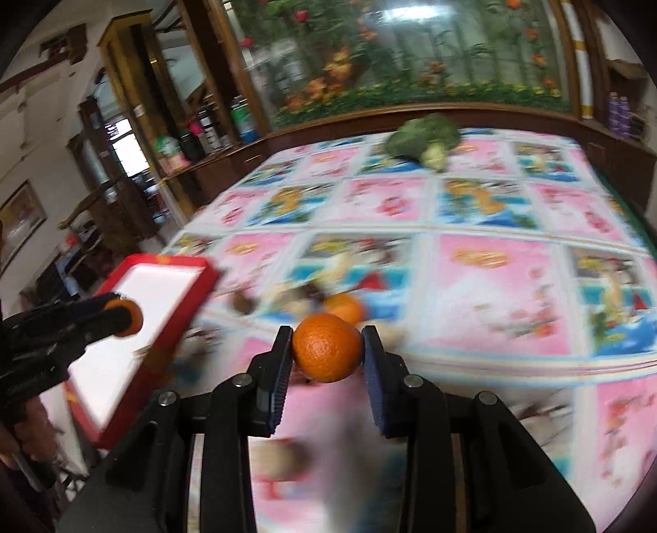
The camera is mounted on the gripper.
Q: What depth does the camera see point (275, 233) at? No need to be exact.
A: approximately 34 cm
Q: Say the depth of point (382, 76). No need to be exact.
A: approximately 97 cm
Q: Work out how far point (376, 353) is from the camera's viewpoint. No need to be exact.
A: approximately 9 cm
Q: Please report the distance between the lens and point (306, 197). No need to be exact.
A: approximately 39 cm
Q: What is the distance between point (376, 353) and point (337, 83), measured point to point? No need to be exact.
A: approximately 138 cm
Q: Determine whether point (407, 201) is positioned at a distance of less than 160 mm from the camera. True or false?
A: false
